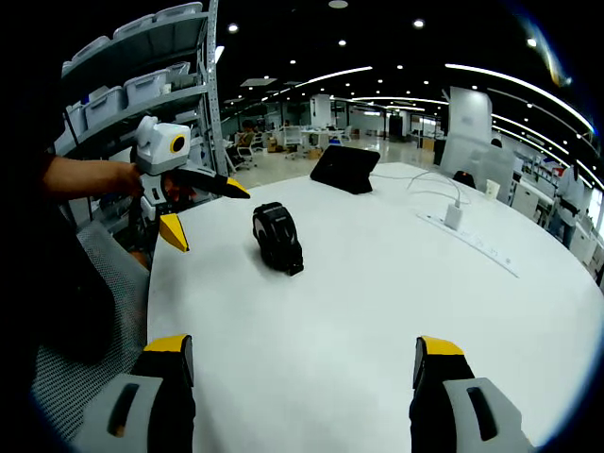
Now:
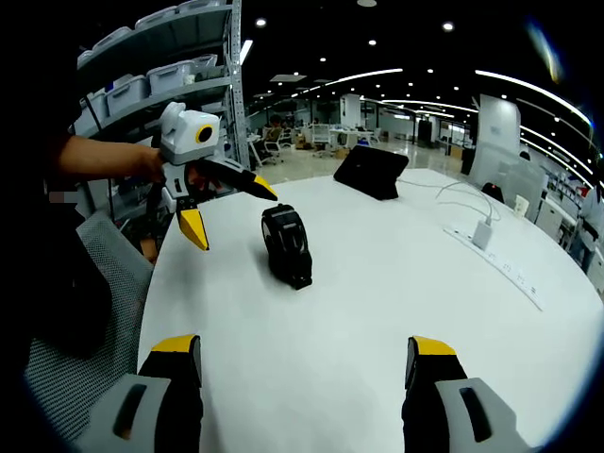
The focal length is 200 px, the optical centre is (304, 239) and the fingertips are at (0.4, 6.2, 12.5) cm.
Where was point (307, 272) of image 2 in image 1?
[299, 259]
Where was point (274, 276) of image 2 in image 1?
[268, 266]
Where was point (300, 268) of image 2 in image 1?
[292, 256]
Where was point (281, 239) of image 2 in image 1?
[274, 231]
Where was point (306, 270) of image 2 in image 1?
[297, 257]
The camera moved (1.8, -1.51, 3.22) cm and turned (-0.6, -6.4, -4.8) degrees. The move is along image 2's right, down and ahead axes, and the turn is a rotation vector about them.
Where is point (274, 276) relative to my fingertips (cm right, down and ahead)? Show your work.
Same point in image 1: (268, 266)
Lens distortion: small
With the camera's turn undone = (268, 266) rotated by (0.6, 6.4, 4.8) degrees = (289, 261)
Parallax in x = 289 - 274 = 15 px
Pixels from centre = 289 - 304 = -15 px
Depth = (focal length * move right - pixels from centre * move ahead) / parallax = (200 * 1.8 - (-15) * 3.22) / 15 = (360 - (-48.3)) / 15 = 408.3 / 15 = 27.2 cm
Right of the camera = (x - centre x) * depth / focal length = (274 - 304) * 27.2 / 200 = -4.1 cm
Down from the camera = (y - centre y) * depth / focal length = (276 - 239) * 27.2 / 200 = 5.0 cm
From the fingertips = (right, down, depth) - fingertips = (-4.1, 5.0, 27.2) - (0.4, 6.2, 12.5) = (-4.5, -1.2, 14.7) cm
Between the fingers? no
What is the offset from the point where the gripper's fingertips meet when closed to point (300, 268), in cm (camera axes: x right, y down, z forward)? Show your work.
Same point in image 1: (292, 256)
Lens distortion: small
With the camera's turn undone = (292, 256) rotated by (0.6, 6.4, 4.8) degrees = (313, 254)
Parallax in y = 254 - 268 = -14 px
Pixels from centre = 254 - 239 = 15 px
Depth = (focal length * move down - pixels from centre * move ahead) / parallax = (200 * (-1.51) - 15 * 3.22) / (-14) = (-302 - 48.3) / (-14) = -350.3 / (-14) = 25.0 cm
Right of the camera = (x - centre x) * depth / focal length = (300 - 304) * 25.0 / 200 = -0.5 cm
Down from the camera = (y - centre y) * depth / focal length = (268 - 239) * 25.0 / 200 = 3.6 cm
From the fingertips = (right, down, depth) - fingertips = (-0.5, 3.6, 25.0) - (0.4, 6.2, 12.5) = (-0.9, -2.6, 12.5) cm
Between the fingers? no
